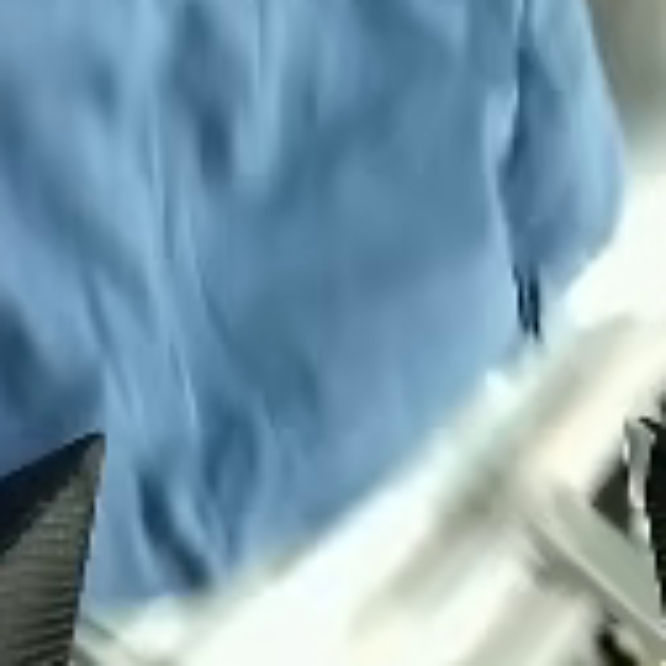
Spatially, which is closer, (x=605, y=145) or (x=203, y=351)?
(x=203, y=351)

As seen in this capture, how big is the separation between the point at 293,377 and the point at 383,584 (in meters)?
0.148

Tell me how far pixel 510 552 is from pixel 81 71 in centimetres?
39.5

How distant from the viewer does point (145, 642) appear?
44.5 cm

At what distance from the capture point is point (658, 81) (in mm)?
654

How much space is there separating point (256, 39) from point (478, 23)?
126mm

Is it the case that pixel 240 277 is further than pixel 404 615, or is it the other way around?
pixel 404 615

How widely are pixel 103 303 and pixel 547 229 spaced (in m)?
0.281

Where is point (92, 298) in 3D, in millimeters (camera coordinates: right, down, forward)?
(-68, -10, 361)

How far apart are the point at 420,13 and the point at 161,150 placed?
0.424 ft

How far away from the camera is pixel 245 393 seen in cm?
43.9

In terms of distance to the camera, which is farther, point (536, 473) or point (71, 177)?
point (536, 473)

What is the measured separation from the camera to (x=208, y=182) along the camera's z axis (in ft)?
1.258

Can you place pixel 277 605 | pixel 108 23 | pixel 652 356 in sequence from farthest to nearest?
pixel 652 356 > pixel 277 605 > pixel 108 23

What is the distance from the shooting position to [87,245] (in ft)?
1.152

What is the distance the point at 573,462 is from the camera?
671mm

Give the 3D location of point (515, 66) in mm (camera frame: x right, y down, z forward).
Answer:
(74, -108, 508)

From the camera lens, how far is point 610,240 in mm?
656

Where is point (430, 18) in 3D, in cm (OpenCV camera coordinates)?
(3.5, -11.2, 44.6)

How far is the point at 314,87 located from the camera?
40.8 centimetres

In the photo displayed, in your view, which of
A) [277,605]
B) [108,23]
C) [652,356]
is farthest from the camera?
[652,356]

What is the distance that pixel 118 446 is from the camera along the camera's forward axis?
1.292 ft

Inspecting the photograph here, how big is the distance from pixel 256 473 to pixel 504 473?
211 mm
